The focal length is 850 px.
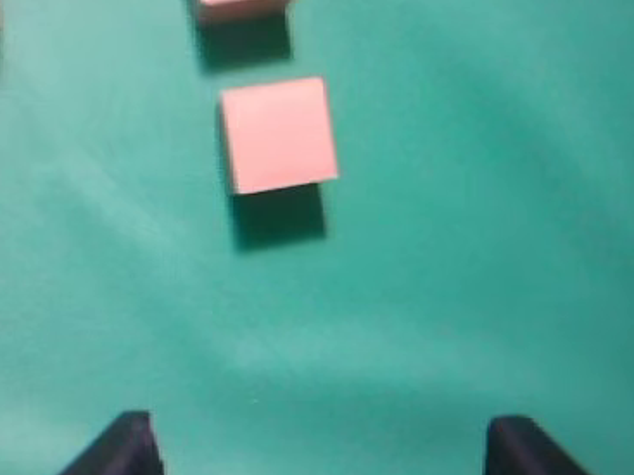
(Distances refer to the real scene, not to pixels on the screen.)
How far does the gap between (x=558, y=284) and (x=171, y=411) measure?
0.453 ft

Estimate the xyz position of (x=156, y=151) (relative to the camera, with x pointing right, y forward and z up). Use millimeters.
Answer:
(-51, 270, 28)

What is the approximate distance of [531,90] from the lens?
29.3 cm

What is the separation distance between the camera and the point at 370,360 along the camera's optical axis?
283mm

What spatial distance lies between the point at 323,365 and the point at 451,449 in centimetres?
5.3

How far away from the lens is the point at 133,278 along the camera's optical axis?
27.0 cm

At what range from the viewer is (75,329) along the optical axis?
0.267 meters

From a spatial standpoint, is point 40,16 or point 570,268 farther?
point 570,268

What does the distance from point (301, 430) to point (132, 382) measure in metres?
0.057

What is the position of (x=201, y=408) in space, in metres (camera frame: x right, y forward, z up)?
(-0.037, 0.274, -0.055)

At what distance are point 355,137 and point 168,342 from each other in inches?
3.57

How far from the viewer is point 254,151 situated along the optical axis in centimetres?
24.8

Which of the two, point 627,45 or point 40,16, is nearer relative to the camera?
point 40,16

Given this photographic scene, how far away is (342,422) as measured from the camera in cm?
28.2

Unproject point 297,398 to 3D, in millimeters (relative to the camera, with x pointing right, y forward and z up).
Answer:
(-6, 279, -53)

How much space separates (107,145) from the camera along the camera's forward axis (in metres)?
0.268

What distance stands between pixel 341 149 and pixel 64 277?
3.83 inches

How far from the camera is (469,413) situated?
290 mm

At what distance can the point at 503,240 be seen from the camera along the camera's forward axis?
291 mm

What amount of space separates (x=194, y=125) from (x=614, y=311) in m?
0.159
